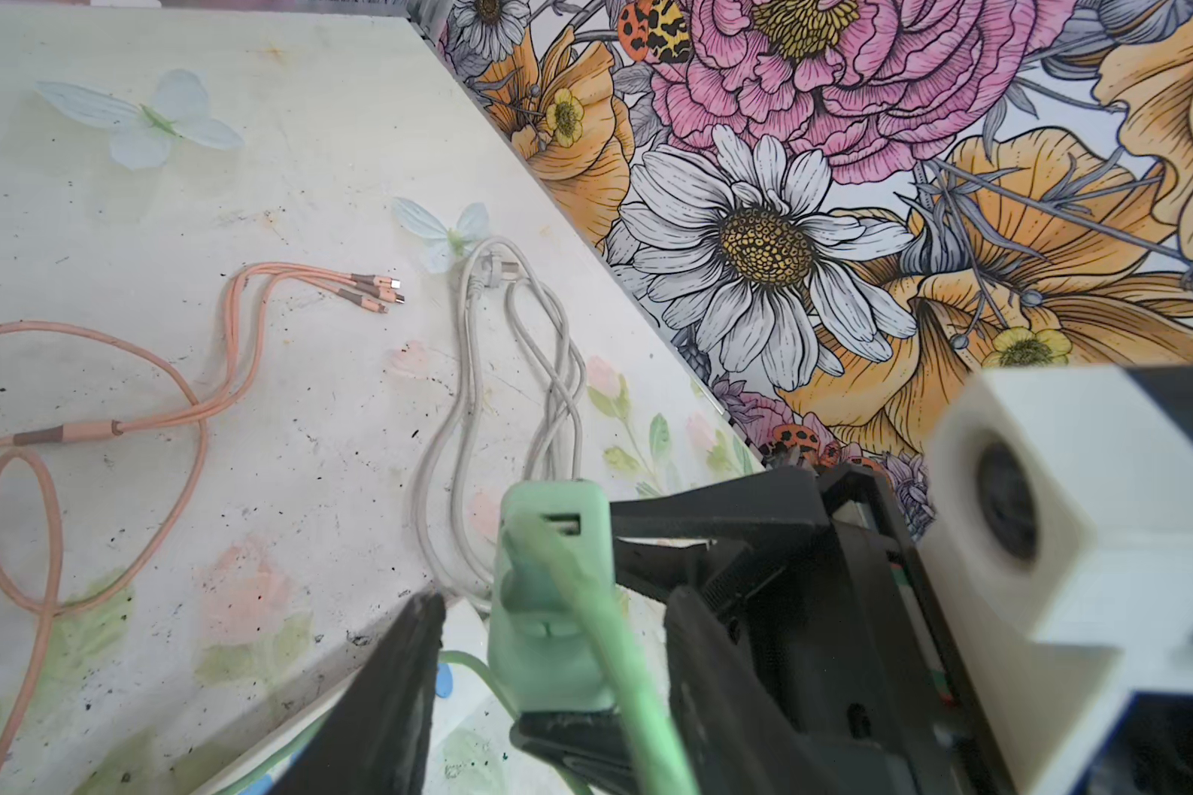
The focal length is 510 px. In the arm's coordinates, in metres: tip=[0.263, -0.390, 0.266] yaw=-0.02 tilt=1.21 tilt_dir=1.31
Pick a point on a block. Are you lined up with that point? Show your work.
Block: pixel (537, 649)
Going straight down, the gripper lands at: (510, 641)
Offset right in the picture ≈ 0.006 m
Offset up in the picture ≈ -0.001 m
Picture right, in the arm's axes = (cos(yaw), sin(yaw)) = (cos(-0.02), sin(-0.02)) = (1.000, -0.020)
Picture up, in the arm's axes = (-sin(yaw), cos(yaw)) = (0.020, 1.000)
Move = offset right × picture right + offset up × picture up = 0.006 × (1.000, -0.020) + (-0.001) × (0.020, 1.000) = (0.006, -0.001) m
New position = tip + move = (0.263, -0.390) + (0.006, -0.001) = (0.269, -0.391) m
Distance to move = √(0.006² + (-0.001)²) = 0.006 m
Lined up (within 0.02 m)? 0.006 < 0.02, so yes
